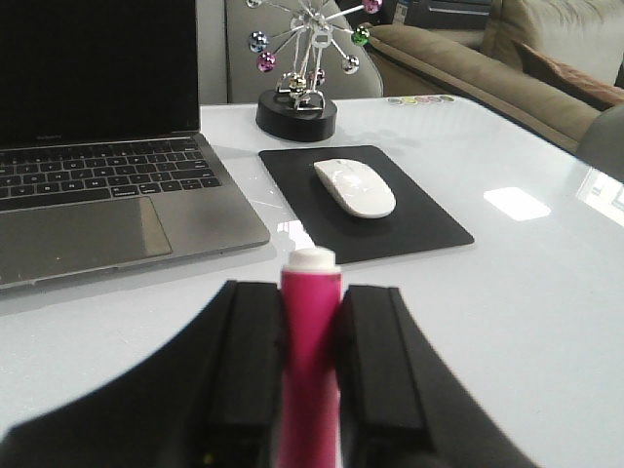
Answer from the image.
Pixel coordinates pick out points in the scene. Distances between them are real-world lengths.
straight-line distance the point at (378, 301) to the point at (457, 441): 40 millimetres.
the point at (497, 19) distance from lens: 1495 millimetres.
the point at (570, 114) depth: 1094 millimetres.
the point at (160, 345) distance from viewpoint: 314 millimetres.
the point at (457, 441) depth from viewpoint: 69 millimetres.
